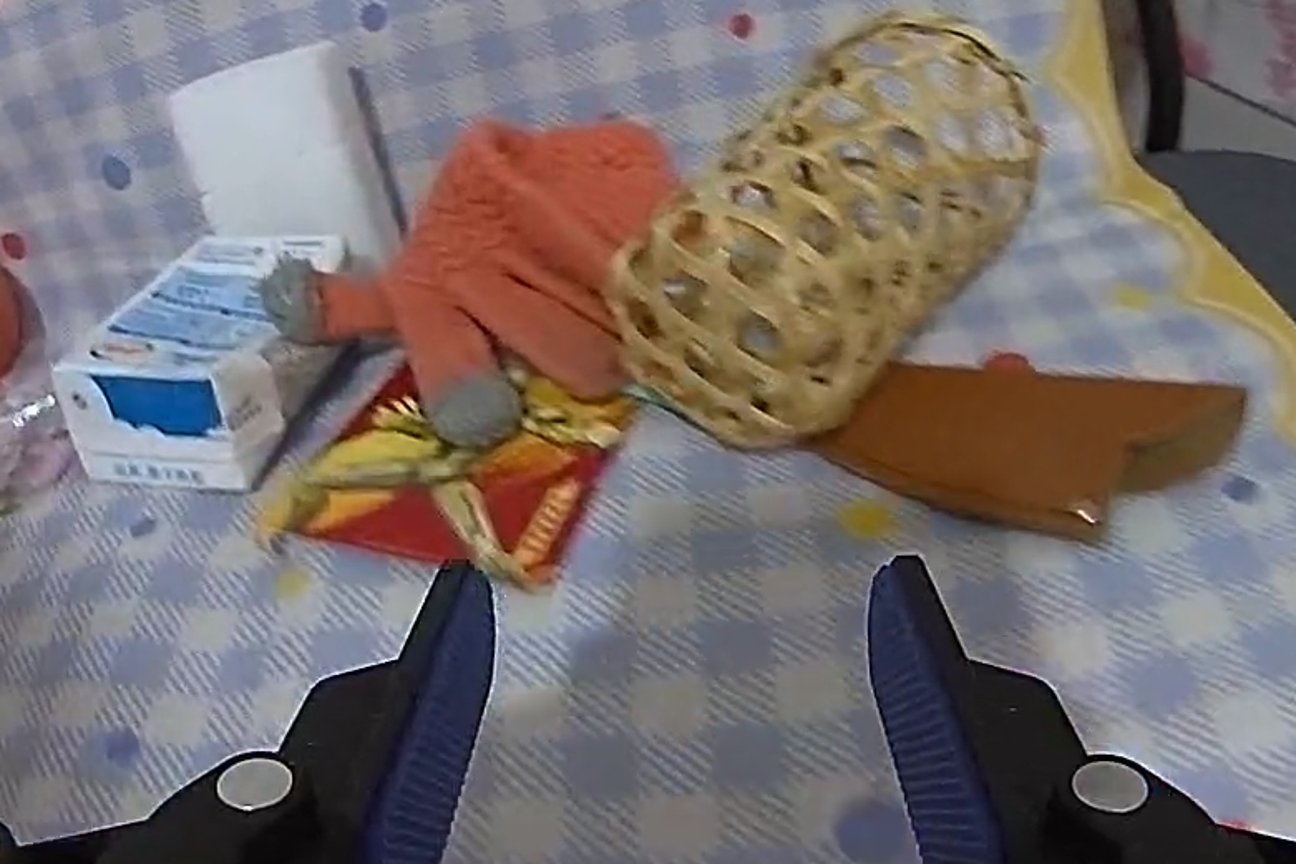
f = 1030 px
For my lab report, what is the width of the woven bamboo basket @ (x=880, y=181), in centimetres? Around 7 centimeters
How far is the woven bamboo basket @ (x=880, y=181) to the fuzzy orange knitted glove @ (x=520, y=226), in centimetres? Around 12 centimeters
